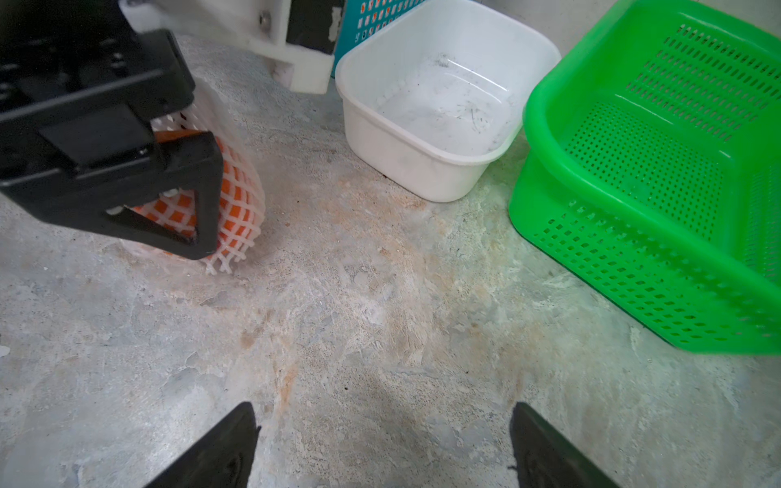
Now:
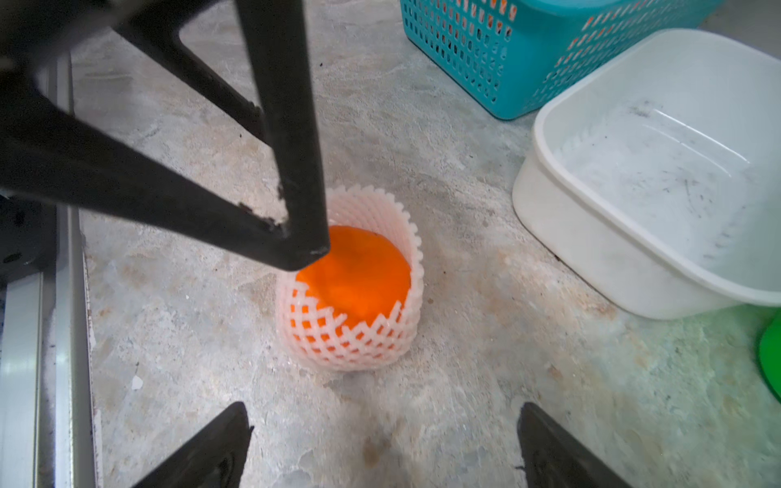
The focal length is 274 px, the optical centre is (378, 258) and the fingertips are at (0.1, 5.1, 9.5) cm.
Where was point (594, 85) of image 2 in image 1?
[385, 40]
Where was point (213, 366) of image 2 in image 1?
[87, 317]
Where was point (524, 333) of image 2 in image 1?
[362, 231]
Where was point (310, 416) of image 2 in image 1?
[191, 329]
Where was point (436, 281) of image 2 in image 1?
[291, 209]
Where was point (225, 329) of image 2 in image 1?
[95, 285]
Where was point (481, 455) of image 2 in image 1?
[334, 316]
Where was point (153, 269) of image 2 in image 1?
[1, 253]
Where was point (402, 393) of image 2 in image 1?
[270, 293]
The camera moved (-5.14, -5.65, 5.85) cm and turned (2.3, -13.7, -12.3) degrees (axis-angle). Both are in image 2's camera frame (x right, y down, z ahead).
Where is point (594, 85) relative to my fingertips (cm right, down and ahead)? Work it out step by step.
In image 1: (385, 40)
Lens distortion: small
Without the rotation = (385, 40) rotated by (-2.3, 13.7, 12.3) degrees = (498, 60)
Disparity in x = 498 - 594 = -96 px
Pixels from centre = 498 - 378 = 120 px
Depth = (focal length × move right - pixels from centre × move ahead) / disparity = (274 × (-5.14) - 120 × 5.85) / (-96) = (-1408.36 - 702) / (-96) = -2110.36 / (-96) = 22.0 cm
Right of the camera ≈ 17.3 cm
Down from the camera ≈ -13.0 cm
From the fingertips = (right, down, depth) - fingertips = (17.3, -13.0, 22.0) - (0.1, 5.1, 9.5) = (17.2, -18.1, 12.5) cm
Between the fingers? no
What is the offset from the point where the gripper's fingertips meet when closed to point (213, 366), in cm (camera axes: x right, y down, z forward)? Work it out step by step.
In image 1: (87, 317)
Lens distortion: small
Without the rotation = (87, 317) rotated by (-2.3, 13.7, 12.3) degrees = (193, 271)
Disparity in y = 271 - 366 = -95 px
Pixels from centre = 271 - 258 = 13 px
Depth = (focal length × move down - pixels from centre × move ahead) / disparity = (274 × (-5.65) - 13 × 5.85) / (-95) = (-1548.1 - 76.05) / (-95) = -1624.15 / (-95) = 17.1 cm
Right of the camera ≈ -10.3 cm
Down from the camera ≈ 6.3 cm
From the fingertips = (right, down, depth) - fingertips = (-10.3, 6.3, 17.1) - (0.1, 5.1, 9.5) = (-10.4, 1.2, 7.6) cm
Between the fingers? no
